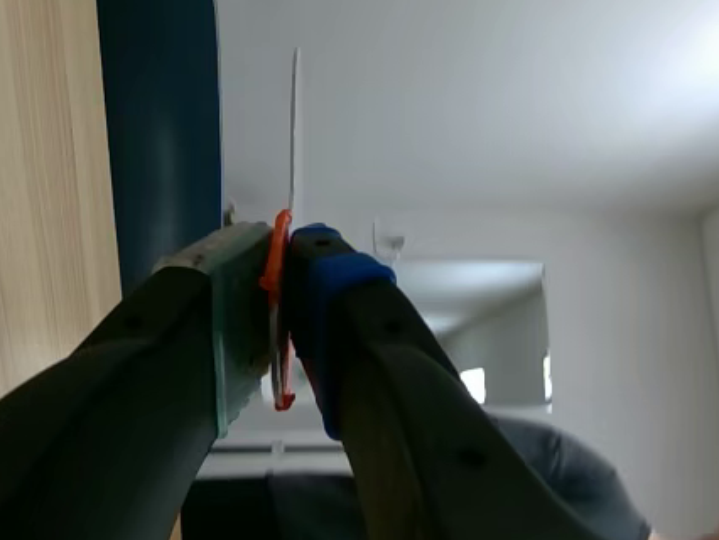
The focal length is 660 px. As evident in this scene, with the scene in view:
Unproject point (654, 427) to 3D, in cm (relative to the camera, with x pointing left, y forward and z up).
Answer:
(-120.3, 274.8, -64.4)

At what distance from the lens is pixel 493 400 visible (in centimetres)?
312.3

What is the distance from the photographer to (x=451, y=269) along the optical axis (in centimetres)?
291.8

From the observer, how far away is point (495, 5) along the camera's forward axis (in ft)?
5.02

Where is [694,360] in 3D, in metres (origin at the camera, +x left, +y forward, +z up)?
(-1.407, 2.810, -0.378)

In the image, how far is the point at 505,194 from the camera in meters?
2.77

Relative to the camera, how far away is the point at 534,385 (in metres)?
2.87

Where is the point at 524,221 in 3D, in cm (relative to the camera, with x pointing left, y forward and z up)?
(-72.6, 293.1, 21.5)

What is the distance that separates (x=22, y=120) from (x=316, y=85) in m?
1.63

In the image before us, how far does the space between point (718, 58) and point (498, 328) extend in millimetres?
1686

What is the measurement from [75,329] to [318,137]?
188.1cm

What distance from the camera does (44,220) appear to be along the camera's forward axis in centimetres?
40.0

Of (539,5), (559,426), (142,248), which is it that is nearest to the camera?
(142,248)

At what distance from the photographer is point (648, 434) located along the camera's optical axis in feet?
8.99

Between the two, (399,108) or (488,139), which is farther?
(488,139)

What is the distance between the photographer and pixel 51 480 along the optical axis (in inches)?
2.50

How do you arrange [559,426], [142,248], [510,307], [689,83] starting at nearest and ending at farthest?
[142,248] → [689,83] → [559,426] → [510,307]

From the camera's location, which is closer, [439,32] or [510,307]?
[439,32]

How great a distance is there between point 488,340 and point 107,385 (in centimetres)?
322.8

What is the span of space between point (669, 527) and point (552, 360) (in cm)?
77.1

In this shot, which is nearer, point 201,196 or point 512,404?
point 201,196

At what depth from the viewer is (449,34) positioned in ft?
5.42

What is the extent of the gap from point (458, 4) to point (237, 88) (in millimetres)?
728
